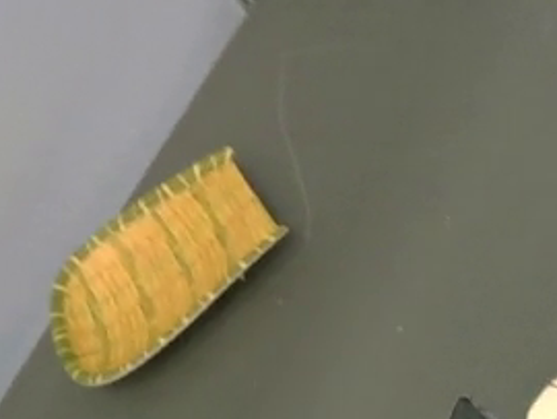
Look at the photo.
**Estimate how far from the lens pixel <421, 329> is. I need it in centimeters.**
Pixel <421, 329> sits about 53.0 centimeters away.

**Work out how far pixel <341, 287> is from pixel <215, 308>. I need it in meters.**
Somewhere around 0.112 meters.

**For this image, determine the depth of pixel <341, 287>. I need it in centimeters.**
Roughly 58.6 centimeters.

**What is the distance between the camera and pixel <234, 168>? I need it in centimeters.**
That's 68.8 centimeters.

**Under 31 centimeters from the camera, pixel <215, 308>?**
no

